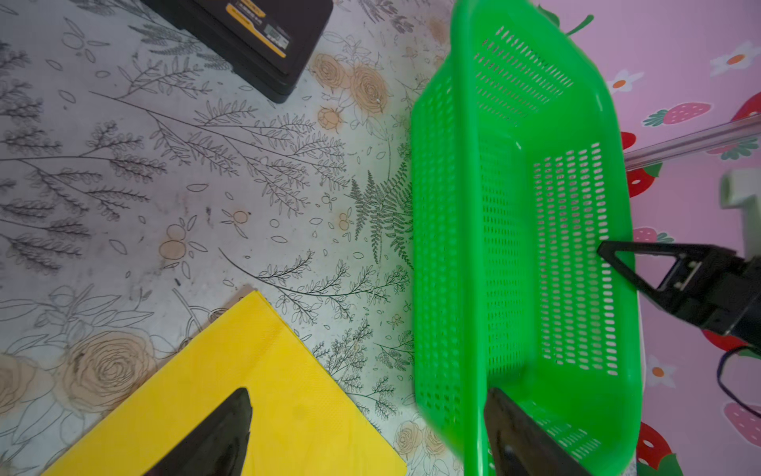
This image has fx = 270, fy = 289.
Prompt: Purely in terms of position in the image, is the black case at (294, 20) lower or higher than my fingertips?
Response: Higher.

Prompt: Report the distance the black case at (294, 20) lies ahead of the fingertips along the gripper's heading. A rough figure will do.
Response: 7 in.

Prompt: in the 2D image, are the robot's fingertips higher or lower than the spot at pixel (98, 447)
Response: Higher.

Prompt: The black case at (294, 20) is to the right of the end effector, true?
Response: No.

